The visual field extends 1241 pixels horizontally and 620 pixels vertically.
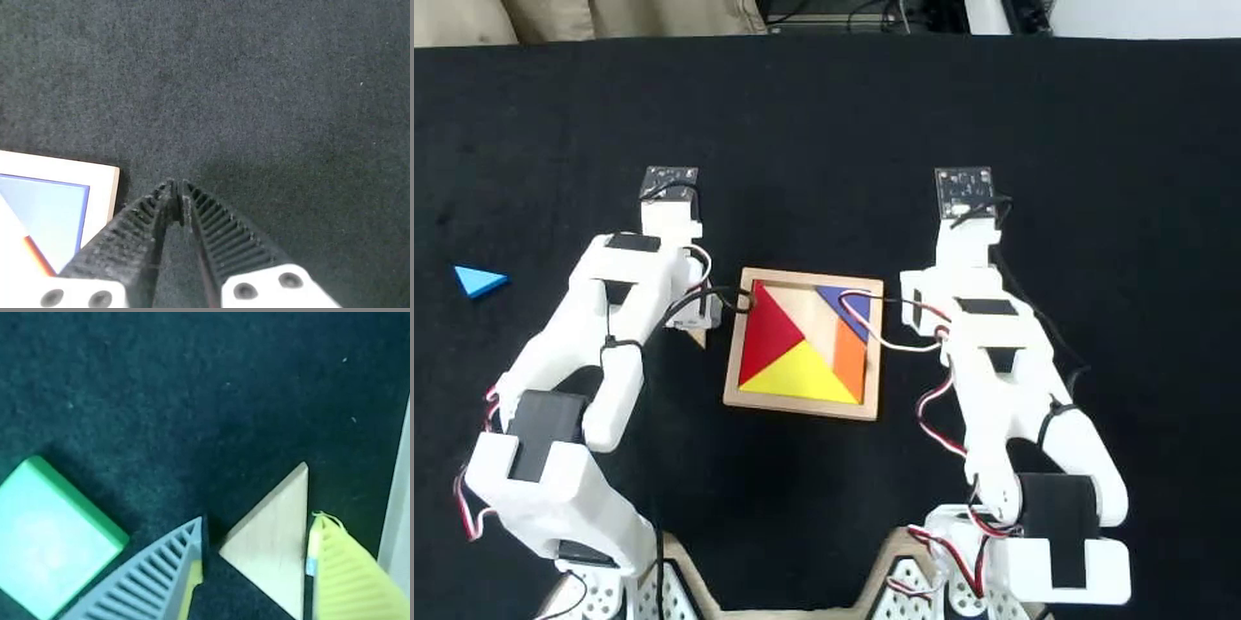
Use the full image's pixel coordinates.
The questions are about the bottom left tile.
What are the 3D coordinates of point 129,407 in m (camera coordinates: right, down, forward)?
(-0.020, -0.016, 0.110)

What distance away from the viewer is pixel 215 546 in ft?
0.39

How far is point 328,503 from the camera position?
0.11 m

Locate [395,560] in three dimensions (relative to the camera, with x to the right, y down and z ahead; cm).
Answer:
(5.3, 2.6, 11.0)

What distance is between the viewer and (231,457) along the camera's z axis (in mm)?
112

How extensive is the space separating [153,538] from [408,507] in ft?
0.24

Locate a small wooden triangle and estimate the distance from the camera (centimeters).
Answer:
[269,540], 11.4 centimeters

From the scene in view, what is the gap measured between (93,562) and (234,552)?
0.128ft

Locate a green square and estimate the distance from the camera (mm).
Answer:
(36, 537), 111 mm

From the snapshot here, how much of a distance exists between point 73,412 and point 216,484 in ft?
0.14

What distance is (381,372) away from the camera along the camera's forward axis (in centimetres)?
10.3

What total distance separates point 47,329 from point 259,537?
0.08 m

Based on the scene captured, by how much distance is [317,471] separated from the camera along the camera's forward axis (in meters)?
0.11

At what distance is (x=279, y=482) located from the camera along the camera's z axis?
11.3cm

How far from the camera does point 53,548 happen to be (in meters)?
0.11

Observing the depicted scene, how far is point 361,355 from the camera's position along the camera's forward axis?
0.334ft
